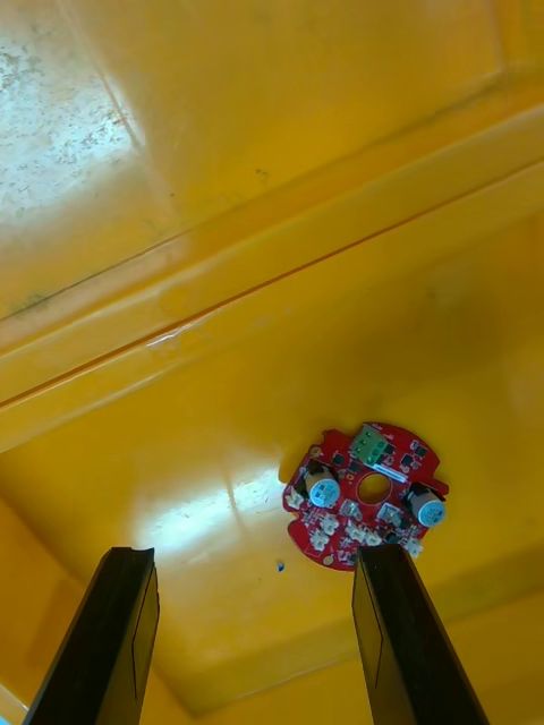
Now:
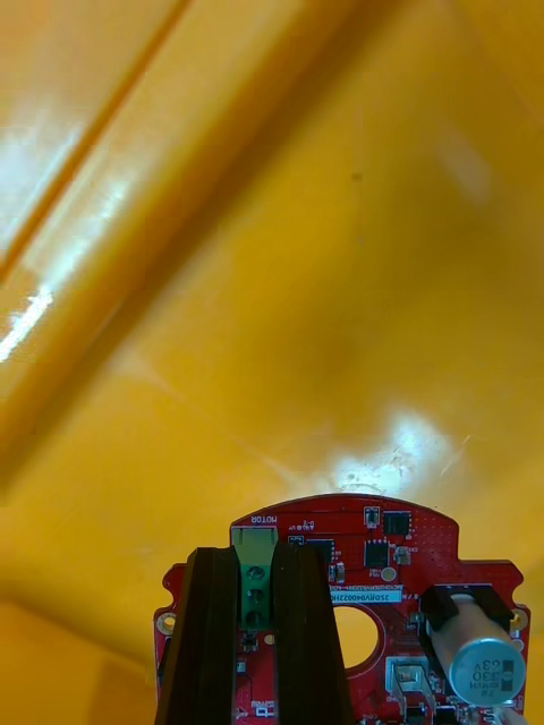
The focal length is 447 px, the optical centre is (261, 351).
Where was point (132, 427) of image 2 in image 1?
[196, 396]
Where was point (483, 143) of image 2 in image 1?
[508, 307]
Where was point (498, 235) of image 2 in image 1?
[492, 364]
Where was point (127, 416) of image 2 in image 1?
[197, 386]
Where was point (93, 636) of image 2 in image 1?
[61, 552]
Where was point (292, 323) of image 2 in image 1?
[346, 368]
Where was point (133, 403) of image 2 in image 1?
[207, 379]
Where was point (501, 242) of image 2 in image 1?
[492, 370]
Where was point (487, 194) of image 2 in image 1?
[497, 338]
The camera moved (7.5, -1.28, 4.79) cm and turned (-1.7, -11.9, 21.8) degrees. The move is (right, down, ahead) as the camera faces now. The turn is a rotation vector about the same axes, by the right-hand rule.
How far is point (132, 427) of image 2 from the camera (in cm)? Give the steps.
Same point in image 1: (196, 396)
Lens distortion: small
With the camera's turn undone = (196, 396) rotated by (1.7, 11.9, -21.8) degrees = (306, 386)
Parallax in x = 306 - 132 = 174 px
Pixels from centre = 306 - 261 = 45 px
Depth = (focal length * move right - pixels from centre * move ahead) / parallax = (447 * 7.5 - 45 * 4.79) / 174 = (3352.5 - 215.55) / 174 = 3136.95 / 174 = 18.0 cm
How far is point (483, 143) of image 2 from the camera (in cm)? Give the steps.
Same point in image 1: (508, 307)
Lens distortion: small
With the camera's turn undone = (508, 307) rotated by (1.7, 11.9, -21.8) degrees = (602, 164)
Parallax in x = 602 - 483 = 119 px
Pixels from centre = 602 - 261 = 341 px
Depth = (focal length * move right - pixels from centre * move ahead) / parallax = (447 * 7.5 - 341 * 4.79) / 119 = (3352.5 - 1633.39) / 119 = 1719.11 / 119 = 14.4 cm
